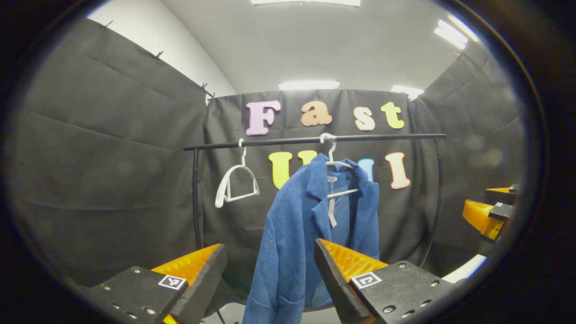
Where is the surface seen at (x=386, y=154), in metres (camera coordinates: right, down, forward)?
(0.712, -0.052, 1.085)

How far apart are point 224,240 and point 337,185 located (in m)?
0.891

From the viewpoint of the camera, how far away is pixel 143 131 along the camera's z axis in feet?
2.370

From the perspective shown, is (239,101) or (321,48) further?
(321,48)

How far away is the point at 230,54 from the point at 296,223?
293.7cm

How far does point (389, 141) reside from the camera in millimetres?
1104

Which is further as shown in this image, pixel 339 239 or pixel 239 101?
pixel 239 101

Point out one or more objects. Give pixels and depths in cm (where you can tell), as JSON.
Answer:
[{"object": "empty white hanger", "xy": [237, 181]}, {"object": "black rail", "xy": [312, 139], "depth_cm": 53.4}]

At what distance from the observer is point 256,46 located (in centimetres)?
204.7

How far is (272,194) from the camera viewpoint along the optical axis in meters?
1.081

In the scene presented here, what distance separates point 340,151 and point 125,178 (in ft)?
4.436

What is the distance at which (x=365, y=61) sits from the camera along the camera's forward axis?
2.124 m

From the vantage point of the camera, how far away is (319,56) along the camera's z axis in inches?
89.06

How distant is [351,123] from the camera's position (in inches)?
47.92

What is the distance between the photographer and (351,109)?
125.3cm

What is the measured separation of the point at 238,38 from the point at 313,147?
222.5 cm

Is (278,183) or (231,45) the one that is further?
(231,45)

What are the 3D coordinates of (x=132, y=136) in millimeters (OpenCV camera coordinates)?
(-855, -155, 647)
